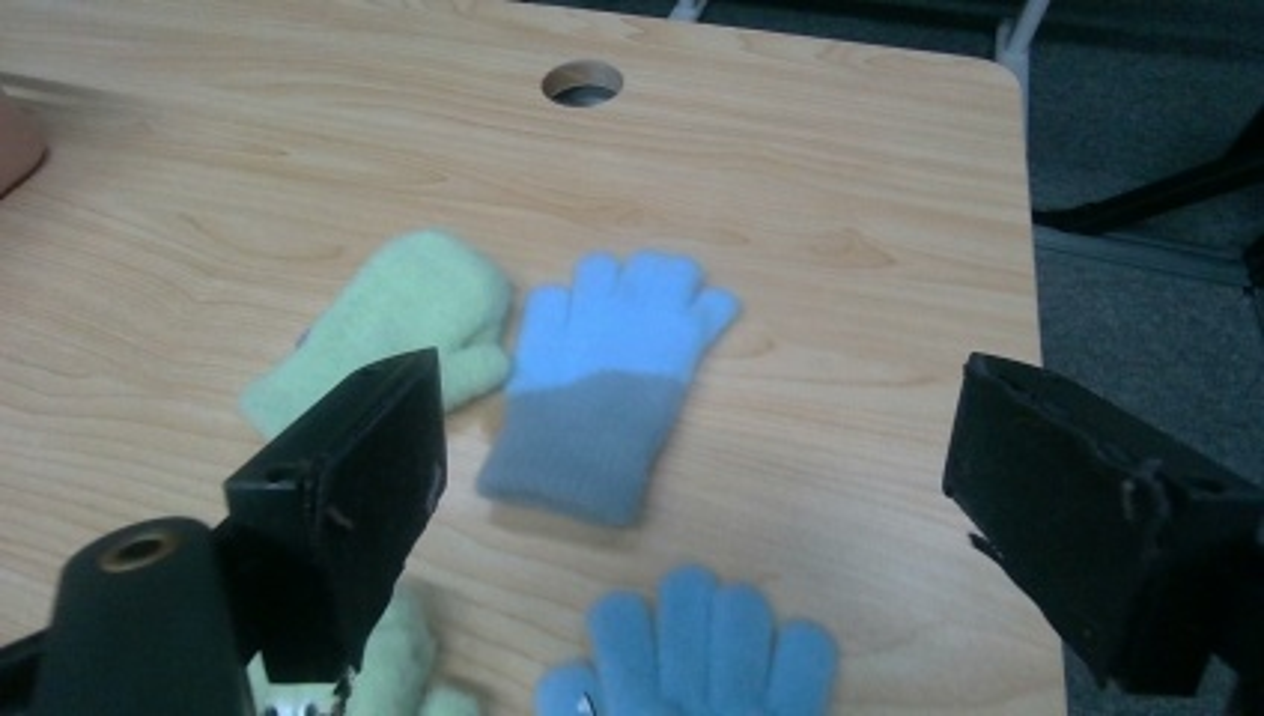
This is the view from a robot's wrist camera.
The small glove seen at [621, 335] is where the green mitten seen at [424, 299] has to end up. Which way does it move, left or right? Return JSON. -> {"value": "right"}
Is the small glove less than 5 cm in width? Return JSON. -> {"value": false}
